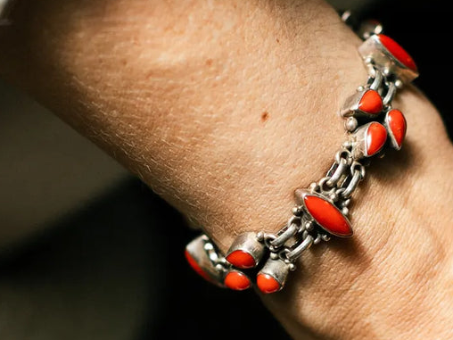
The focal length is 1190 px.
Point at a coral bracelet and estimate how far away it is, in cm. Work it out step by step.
Position in the image: (330, 188)
Endpoints: (239, 287), (410, 57)
Apparent span = √((410 − 239)² + (287 − 57)²) = 287 px
True span ≈ 6.0 cm
Distance = focal length × true span ÷ apparent span = 1190 × 6.0 ÷ 287 = 24.9 cm
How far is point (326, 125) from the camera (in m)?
0.247
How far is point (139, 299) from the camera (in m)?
0.364
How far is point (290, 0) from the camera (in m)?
0.247
